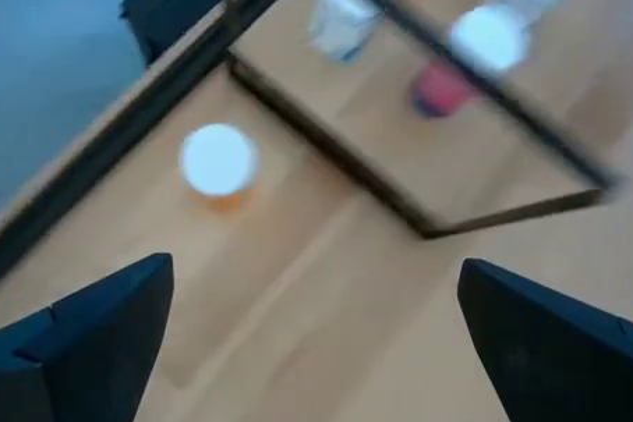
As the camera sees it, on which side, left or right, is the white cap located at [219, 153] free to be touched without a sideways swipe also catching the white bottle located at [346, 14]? left
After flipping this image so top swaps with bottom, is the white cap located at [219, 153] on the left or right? left
